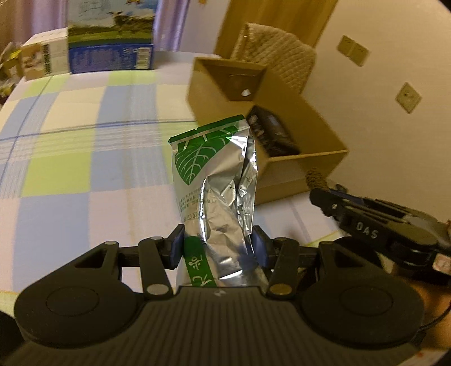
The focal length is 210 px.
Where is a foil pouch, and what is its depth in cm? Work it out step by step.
Pixel: (213, 156)
Opposite edges: (178, 206), (254, 202)
Span in pixels = √((254 − 178)² + (206 − 202)²) = 76 px
Real span ≈ 5.5 cm
Depth = focal length × real span / span in pixels = 210 × 5.5 / 76 = 15.2 cm
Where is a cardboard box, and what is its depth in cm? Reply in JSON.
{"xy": [234, 89], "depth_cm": 54.3}
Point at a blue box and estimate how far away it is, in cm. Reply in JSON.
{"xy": [102, 57], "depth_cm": 48.5}
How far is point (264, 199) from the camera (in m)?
0.366
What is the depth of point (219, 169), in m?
0.150
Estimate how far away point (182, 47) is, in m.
1.286
